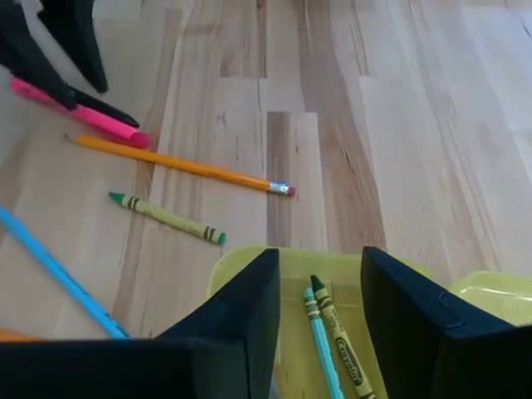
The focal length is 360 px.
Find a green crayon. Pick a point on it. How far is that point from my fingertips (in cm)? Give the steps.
Where the fingertips would meet: pixel (319, 262), depth ≈ 10.9 cm
Green crayon: pixel (129, 201), depth ≈ 26.6 cm
Ahead = object depth - fingertip depth = 26.6 - 10.9 = 15.7 cm
Right of the fingertips ≈ -12.6 cm
Down from the fingertips ≈ -1.9 cm
Total distance = sqrt(ahead^2 + right^2 + down^2) = sqrt(15.7^2 + (-12.6)^2 + (-1.9)^2) = 20.2 cm
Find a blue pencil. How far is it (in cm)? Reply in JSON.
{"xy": [6, 217], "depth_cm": 25.5}
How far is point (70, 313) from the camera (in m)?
0.230
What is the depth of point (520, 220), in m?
0.288
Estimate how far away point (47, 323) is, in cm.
22.6
